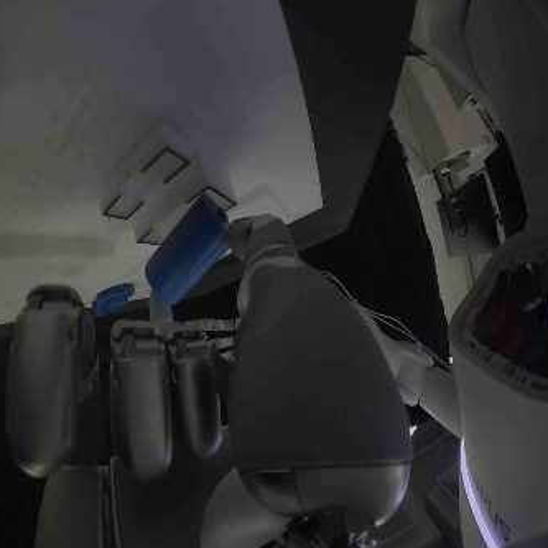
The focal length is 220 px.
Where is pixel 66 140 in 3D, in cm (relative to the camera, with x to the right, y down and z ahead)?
(-8.4, -5.0, 6.1)

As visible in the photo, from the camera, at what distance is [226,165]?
0.144 meters

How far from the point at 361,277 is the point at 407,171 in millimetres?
586

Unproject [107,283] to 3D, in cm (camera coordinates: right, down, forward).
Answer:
(-21.6, 0.7, 23.5)

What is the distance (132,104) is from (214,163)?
0.068 m

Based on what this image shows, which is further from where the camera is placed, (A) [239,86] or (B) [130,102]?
(A) [239,86]

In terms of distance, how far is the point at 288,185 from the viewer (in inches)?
8.55

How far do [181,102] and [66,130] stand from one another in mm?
52

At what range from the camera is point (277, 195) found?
0.226m

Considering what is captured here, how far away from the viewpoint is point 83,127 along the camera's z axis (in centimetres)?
6.2

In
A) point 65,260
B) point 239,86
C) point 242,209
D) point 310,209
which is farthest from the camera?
point 310,209

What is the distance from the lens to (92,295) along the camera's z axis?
0.243m

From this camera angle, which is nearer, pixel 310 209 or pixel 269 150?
pixel 269 150

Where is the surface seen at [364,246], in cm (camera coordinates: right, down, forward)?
(53.3, -13.5, 127.0)

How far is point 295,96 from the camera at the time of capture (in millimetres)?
112

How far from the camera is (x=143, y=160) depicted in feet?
0.298

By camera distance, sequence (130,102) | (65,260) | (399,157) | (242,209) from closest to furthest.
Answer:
1. (130,102)
2. (65,260)
3. (242,209)
4. (399,157)

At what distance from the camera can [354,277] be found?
1.255 m

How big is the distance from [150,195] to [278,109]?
84 millimetres

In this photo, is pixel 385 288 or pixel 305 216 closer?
pixel 305 216

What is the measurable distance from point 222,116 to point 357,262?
4.181ft

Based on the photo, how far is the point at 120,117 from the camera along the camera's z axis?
0.071 m

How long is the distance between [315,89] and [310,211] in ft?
0.742
